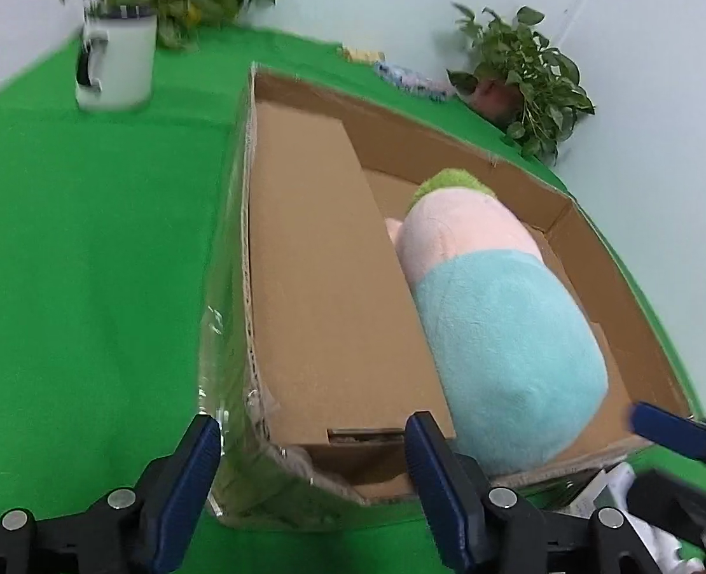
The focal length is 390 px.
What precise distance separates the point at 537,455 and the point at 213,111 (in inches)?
19.61

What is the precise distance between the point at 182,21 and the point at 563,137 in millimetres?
1047

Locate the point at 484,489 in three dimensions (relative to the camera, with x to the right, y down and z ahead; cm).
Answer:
(3.1, 4.5, 7.7)

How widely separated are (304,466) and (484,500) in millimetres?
59

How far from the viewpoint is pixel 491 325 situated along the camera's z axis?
0.527ft

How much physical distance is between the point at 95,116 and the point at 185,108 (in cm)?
11.8

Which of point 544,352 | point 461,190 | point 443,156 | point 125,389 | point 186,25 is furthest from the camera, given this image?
point 186,25

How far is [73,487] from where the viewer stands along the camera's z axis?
0.141m

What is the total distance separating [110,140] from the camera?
336 mm

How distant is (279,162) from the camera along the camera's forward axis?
0.776 feet

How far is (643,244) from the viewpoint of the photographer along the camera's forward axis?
762 mm

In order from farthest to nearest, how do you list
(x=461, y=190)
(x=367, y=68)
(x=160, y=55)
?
(x=367, y=68) > (x=160, y=55) > (x=461, y=190)

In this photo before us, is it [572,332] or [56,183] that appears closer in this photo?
[572,332]

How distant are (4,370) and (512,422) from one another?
0.271m

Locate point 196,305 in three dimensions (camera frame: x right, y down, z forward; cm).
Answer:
(-10.5, 1.2, 25.0)

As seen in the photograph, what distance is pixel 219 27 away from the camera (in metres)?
0.806

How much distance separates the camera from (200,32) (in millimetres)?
729

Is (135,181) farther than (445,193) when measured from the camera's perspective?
Yes

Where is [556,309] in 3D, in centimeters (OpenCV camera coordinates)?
(9.2, 0.9, 16.0)

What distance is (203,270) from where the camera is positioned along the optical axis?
0.273 m

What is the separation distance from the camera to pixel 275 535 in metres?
0.170

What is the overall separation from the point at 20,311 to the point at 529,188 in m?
0.576

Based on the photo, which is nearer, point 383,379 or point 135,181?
point 383,379
